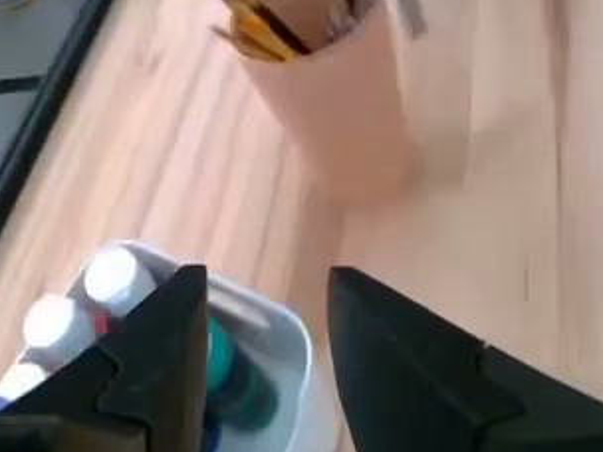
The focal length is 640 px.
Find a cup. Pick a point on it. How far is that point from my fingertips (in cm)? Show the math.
Where the fingertips would meet: pixel (271, 300), depth ~ 11.0 cm
Cup: pixel (328, 92), depth ~ 30.4 cm
Forward = object depth - fingertip depth = 30.4 - 11.0 = 19.4 cm
Right of the fingertips ~ 4.5 cm
Down from the fingertips ~ -6.5 cm
Straight-line distance = sqrt(forward**2 + right**2 + down**2) = sqrt(19.4**2 + 4.5**2 + (-6.5)**2) = 20.9 cm
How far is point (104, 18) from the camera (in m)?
0.63
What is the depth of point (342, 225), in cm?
38.4
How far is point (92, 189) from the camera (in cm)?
49.4
